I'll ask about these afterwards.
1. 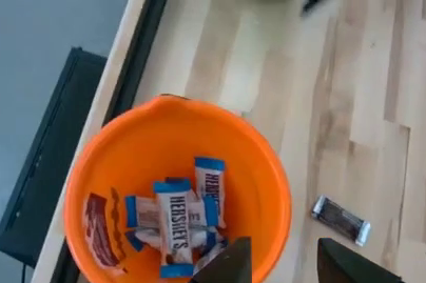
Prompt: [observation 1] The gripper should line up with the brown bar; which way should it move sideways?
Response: right

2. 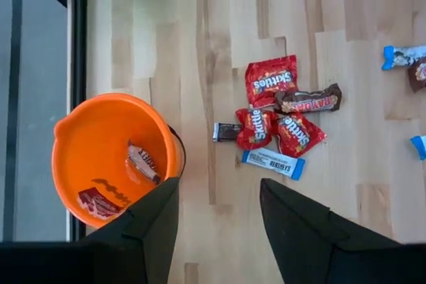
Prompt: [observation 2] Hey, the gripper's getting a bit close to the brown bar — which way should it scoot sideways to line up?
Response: left

